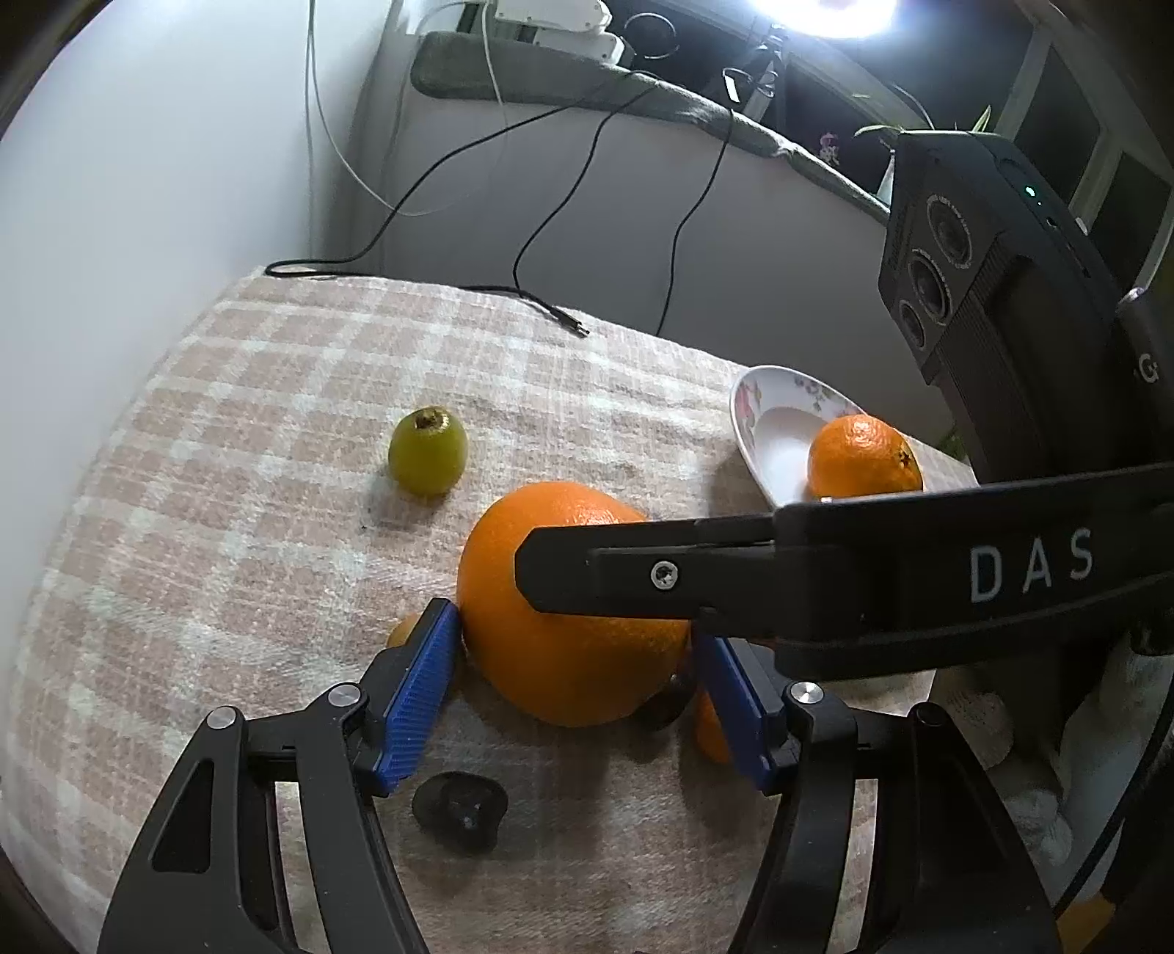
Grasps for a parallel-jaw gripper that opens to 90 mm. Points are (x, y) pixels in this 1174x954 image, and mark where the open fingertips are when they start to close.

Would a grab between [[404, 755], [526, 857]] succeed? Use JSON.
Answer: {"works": true}

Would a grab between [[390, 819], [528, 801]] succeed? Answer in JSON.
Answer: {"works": false, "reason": "blocked"}

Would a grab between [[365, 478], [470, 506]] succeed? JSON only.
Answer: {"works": false, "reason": "slips"}

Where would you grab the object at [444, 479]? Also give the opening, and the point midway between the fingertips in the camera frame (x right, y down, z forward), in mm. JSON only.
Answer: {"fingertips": [[363, 459], [492, 468]], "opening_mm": 53, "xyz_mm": [-61, -10, 174]}

